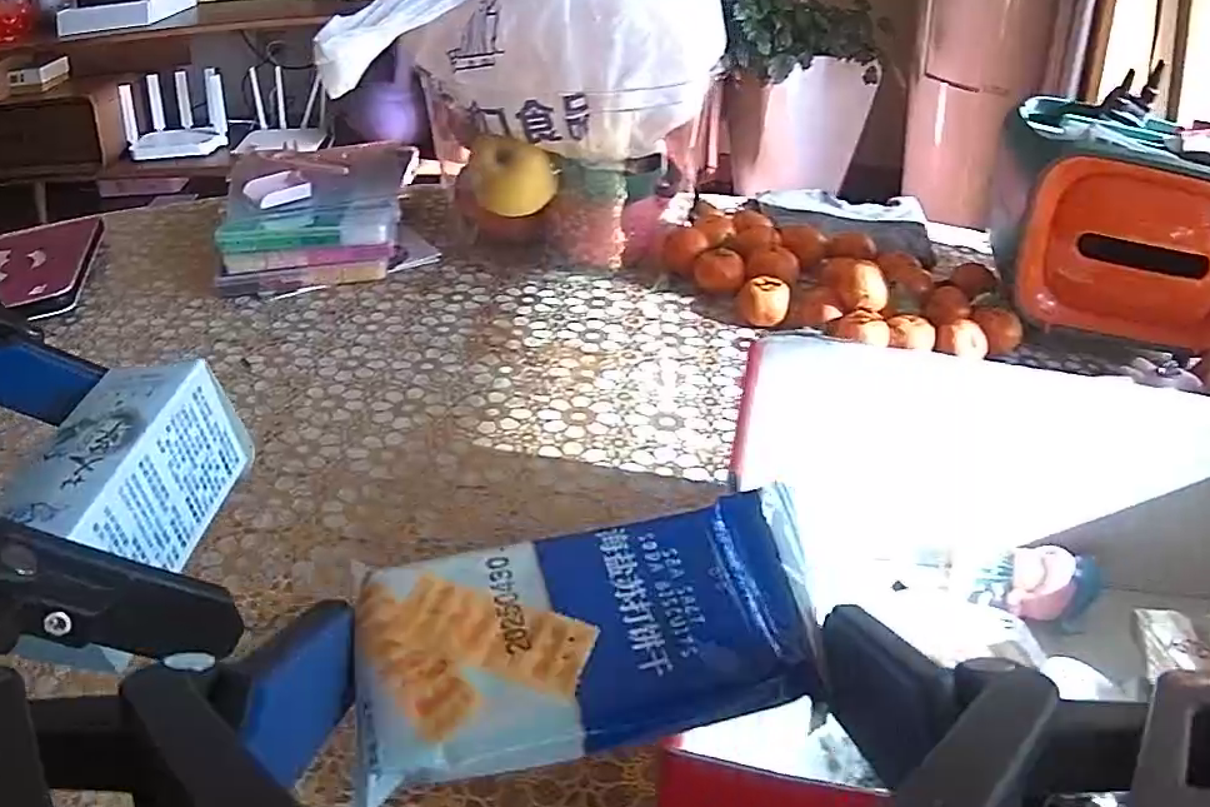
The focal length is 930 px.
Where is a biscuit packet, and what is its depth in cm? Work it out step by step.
Position in the image: (576, 643)
Edge pixels: (357, 700), (805, 605)
Apparent size = √((805 − 357)² + (700 − 605)²) = 458 px
Physical size ≈ 6.7 cm
Depth = focal length × physical size ÷ apparent size = 930 × 6.7 ÷ 458 = 13.6 cm
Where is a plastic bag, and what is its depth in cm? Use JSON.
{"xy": [576, 45], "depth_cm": 55.4}
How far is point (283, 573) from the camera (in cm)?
40.5
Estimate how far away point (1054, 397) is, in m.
0.350
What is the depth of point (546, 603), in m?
0.136
